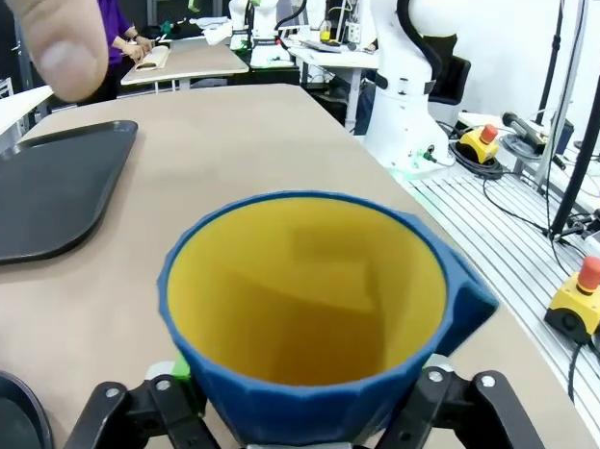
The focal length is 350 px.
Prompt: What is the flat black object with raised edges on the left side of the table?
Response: A black tray

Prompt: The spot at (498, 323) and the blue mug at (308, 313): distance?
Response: 16.8 cm

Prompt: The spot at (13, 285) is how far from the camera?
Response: 22.0 cm

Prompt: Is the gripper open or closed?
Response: The gripper is closed around the object it is holding.

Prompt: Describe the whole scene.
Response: A gripper holds a blue cup with a yellow inside above a light brown table, with a black tray on the left. White robot arms, other tables and a person in purple are in the background. Yellow boxes with red buttons and several cables are on the right.

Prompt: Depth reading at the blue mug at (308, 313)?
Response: 14.0 cm

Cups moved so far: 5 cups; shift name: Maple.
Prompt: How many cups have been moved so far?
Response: 5 cups have been moved so far.

